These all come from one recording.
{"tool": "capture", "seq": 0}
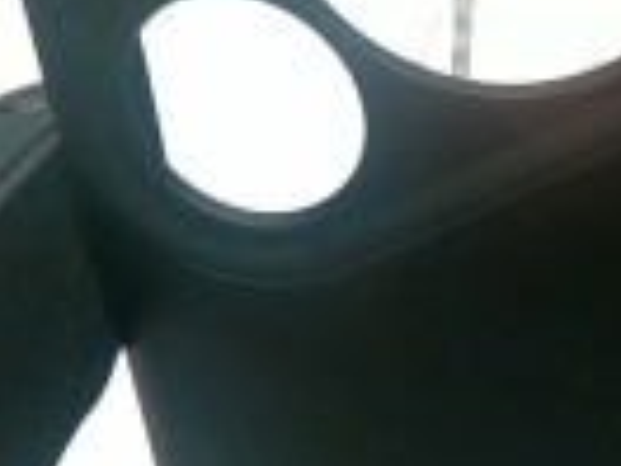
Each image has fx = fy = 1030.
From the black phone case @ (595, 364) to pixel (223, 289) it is 3.1 cm.
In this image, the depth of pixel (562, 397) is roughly 8.2 cm.
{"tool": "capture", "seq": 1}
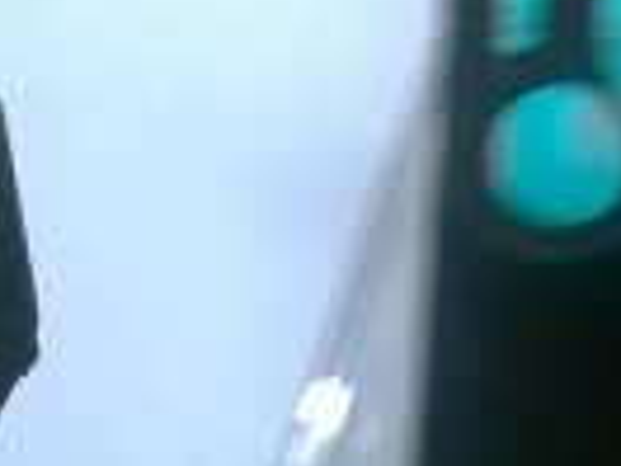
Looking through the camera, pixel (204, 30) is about 25.6 cm away.
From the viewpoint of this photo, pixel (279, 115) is 23.8 cm away.
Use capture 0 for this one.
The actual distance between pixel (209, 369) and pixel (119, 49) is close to 2.8 cm.
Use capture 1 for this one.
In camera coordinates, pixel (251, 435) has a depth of 20.7 cm.
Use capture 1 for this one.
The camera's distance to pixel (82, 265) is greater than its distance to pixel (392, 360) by 3.1 cm.
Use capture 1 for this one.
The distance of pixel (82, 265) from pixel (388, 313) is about 7.1 cm.
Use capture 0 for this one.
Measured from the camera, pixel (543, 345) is 8.0 cm away.
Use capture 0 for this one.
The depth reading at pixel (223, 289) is 8.6 cm.
